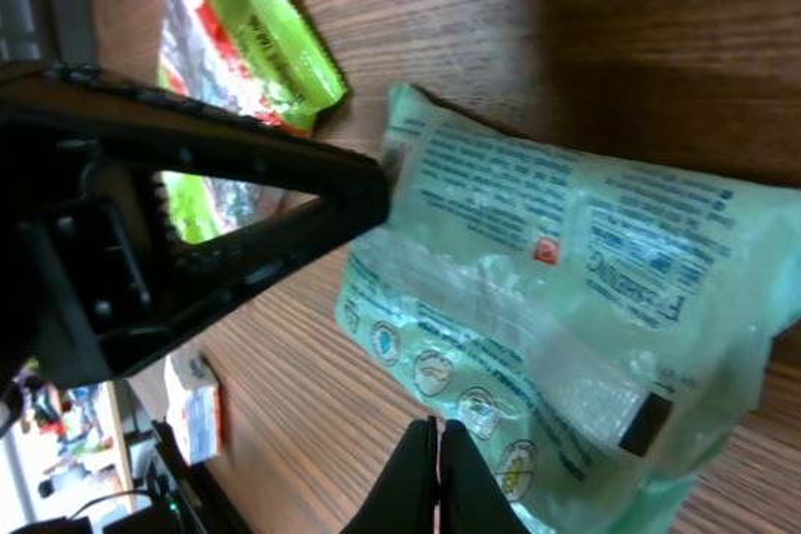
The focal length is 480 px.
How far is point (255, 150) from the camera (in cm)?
10.9
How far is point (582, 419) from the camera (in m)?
0.08
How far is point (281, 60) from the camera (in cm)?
18.5
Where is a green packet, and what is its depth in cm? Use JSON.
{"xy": [279, 46], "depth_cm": 18.7}
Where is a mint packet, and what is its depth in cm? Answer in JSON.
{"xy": [579, 284], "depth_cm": 8.9}
